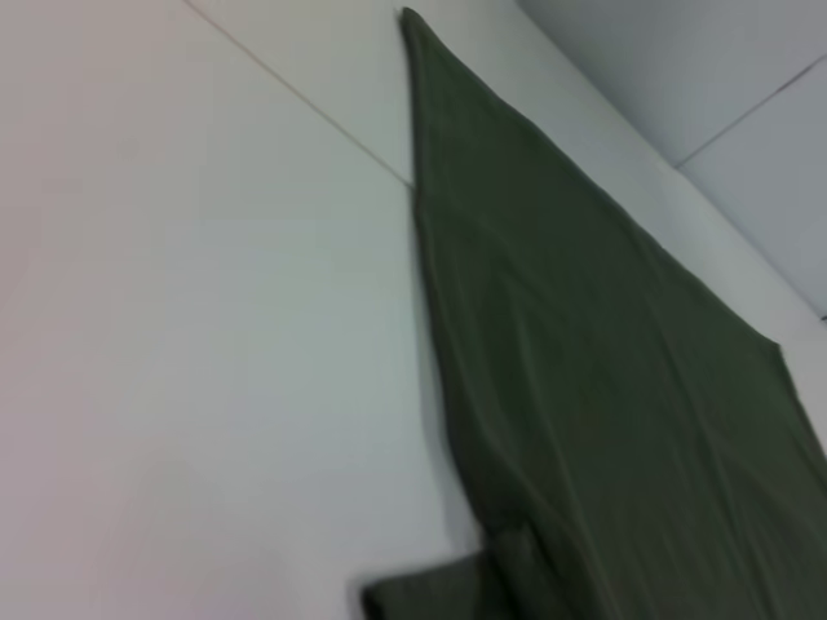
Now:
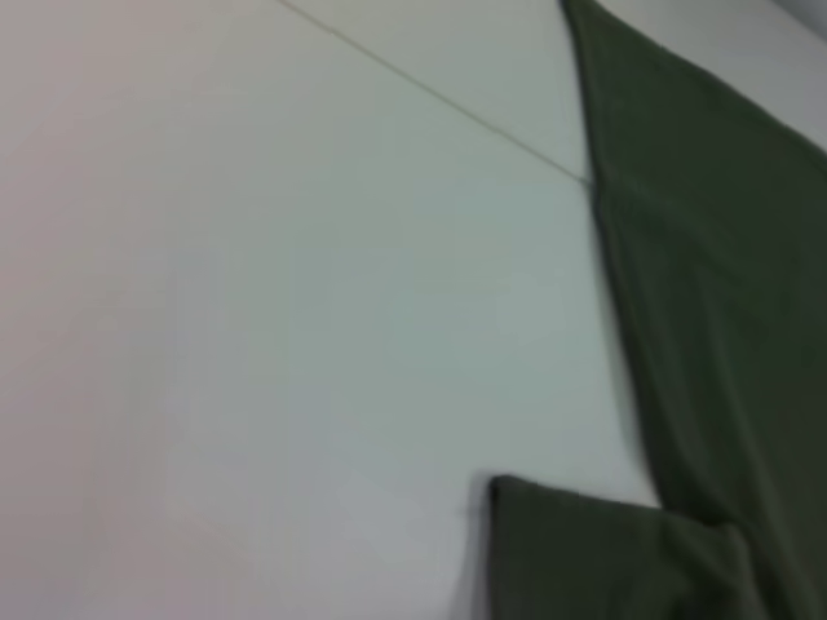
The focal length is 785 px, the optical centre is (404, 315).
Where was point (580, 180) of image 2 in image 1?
[406, 183]
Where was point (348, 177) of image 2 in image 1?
[159, 120]
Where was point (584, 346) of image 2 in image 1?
[393, 331]
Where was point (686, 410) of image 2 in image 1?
[485, 403]
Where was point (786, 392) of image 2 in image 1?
[577, 404]
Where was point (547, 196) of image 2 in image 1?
[370, 190]
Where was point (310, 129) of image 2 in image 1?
[122, 65]
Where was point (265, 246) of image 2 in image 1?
[49, 161]
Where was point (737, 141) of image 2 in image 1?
[550, 184]
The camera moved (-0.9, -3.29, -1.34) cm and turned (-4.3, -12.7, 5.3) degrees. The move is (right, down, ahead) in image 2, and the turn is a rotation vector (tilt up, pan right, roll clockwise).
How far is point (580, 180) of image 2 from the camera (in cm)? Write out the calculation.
In image 1: (406, 183)
Lens distortion: small
Without the rotation = (406, 183) rotated by (4.3, 12.7, -5.3) degrees = (569, 110)
Disparity in y = 110 - 180 = -70 px
Pixels from centre = 110 - 315 = -205 px
Depth = (focal length * move down - pixels from centre * move ahead) / disparity = (785 * (-3.29) - (-205) * (-1.34)) / (-70) = (-2582.65 - 274.7) / (-70) = -2857.35 / (-70) = 40.8 cm
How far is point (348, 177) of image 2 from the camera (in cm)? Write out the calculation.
In image 1: (159, 120)
Lens distortion: small
Without the rotation = (159, 120) rotated by (4.3, 12.7, -5.3) degrees = (318, 82)
Disparity in y = 82 - 177 = -95 px
Pixels from centre = 82 - 315 = -233 px
Depth = (focal length * move down - pixels from centre * move ahead) / disparity = (785 * (-3.29) - (-233) * (-1.34)) / (-95) = (-2582.65 - 312.22) / (-95) = -2894.87 / (-95) = 30.5 cm
